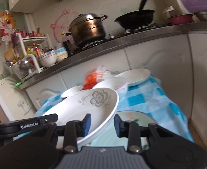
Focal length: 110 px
<question>Okay, the surface at column 180, row 18 versus the surface at column 162, row 113: which one's closer to the camera?
A) the surface at column 162, row 113
B) the surface at column 180, row 18</question>
<answer>A</answer>
<question>Which one is farther, camera-wise: the surface at column 191, row 101 or the pale green plate at column 134, row 116?
A) the pale green plate at column 134, row 116
B) the surface at column 191, row 101</question>
<answer>B</answer>
<question>What is the distance between the camera and the surface at column 160, row 55?
A) 53.4 centimetres
B) 235.8 centimetres
C) 112.2 centimetres
D) 495.7 centimetres</question>
<answer>A</answer>
<question>What is the distance between the camera and the surface at column 133, row 20?
A) 289.4 centimetres
B) 619.0 centimetres
C) 135.3 centimetres
D) 63.3 centimetres</question>
<answer>D</answer>
<question>How far apart are the surface at column 191, row 101 and the pale green plate at column 134, row 116 in real space, point to point?
A) 67.7 centimetres
B) 101.4 centimetres
C) 45.2 centimetres
D) 30.2 centimetres</question>
<answer>A</answer>
<question>I want to know how far the surface at column 160, row 55 is from the surface at column 59, row 47.
A) 163.0 centimetres
B) 76.7 centimetres
C) 346.4 centimetres
D) 36.1 centimetres</question>
<answer>B</answer>
<question>Can you tell how far the surface at column 59, row 47 is from the camera?
A) 85.1 centimetres
B) 40.3 centimetres</question>
<answer>A</answer>
